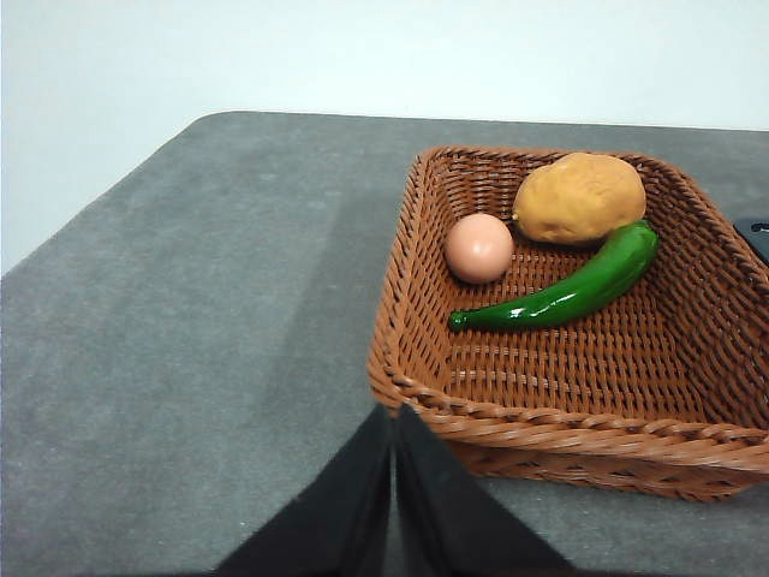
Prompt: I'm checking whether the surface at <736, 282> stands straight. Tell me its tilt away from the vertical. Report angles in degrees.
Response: 23

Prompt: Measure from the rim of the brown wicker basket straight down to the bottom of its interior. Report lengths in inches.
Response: 2.1

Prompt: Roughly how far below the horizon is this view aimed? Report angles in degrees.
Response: 33

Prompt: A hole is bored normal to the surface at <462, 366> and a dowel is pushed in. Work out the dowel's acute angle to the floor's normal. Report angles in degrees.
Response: 3

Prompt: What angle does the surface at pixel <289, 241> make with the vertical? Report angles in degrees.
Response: 90

